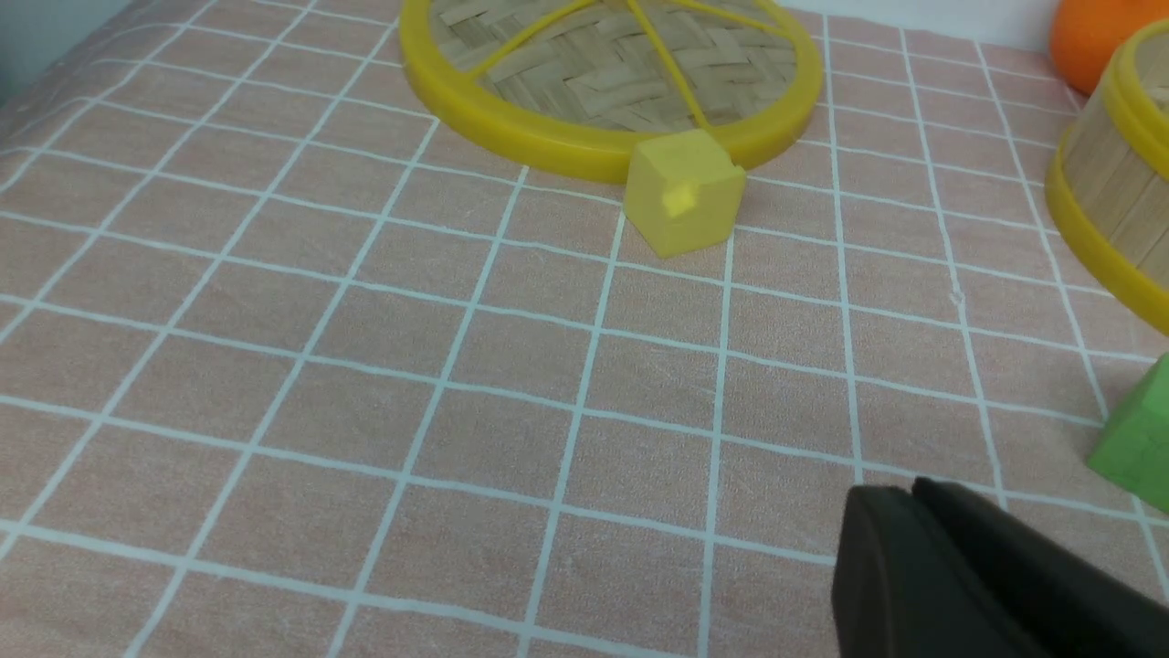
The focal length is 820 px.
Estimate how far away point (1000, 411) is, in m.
0.337
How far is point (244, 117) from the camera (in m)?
0.400
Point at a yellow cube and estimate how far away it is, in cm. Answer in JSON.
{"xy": [683, 185], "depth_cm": 34.6}
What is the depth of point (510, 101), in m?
0.409
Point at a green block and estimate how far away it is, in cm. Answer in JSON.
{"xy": [1130, 458], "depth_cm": 30.3}
